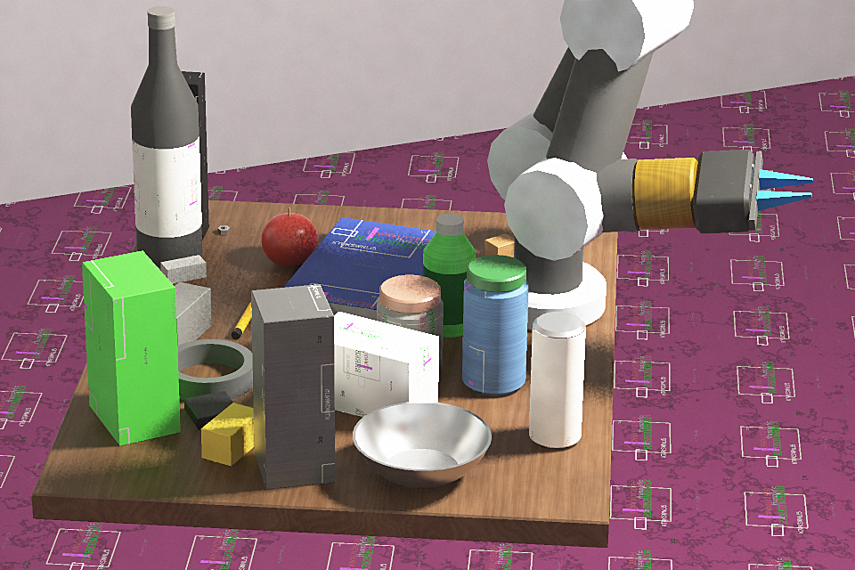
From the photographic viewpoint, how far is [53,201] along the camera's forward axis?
5.357 meters

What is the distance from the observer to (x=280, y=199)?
5.381 meters

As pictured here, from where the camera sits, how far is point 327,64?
5.492 meters

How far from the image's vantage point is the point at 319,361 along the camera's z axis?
2.529 m

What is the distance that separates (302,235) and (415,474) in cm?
53.0

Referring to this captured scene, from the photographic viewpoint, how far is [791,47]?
5.922 meters

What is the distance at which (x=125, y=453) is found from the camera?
2.640 metres

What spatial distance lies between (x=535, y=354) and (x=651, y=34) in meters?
0.354

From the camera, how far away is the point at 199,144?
3030 millimetres

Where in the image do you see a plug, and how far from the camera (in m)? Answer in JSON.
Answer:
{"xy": [206, 407], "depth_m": 2.697}

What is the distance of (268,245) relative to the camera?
299.8 centimetres

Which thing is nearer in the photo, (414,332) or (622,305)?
(414,332)

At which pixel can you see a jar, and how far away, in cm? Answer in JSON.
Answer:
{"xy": [495, 325], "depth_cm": 271.2}

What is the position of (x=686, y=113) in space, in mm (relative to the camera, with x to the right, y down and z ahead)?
(573, -380, 5810)

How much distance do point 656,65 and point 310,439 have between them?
11.022 feet

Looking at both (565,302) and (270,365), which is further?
(565,302)

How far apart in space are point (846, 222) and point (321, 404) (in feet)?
9.611

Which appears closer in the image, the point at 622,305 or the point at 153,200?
the point at 153,200

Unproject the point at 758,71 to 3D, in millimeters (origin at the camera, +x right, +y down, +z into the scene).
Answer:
(746, -481, 5916)
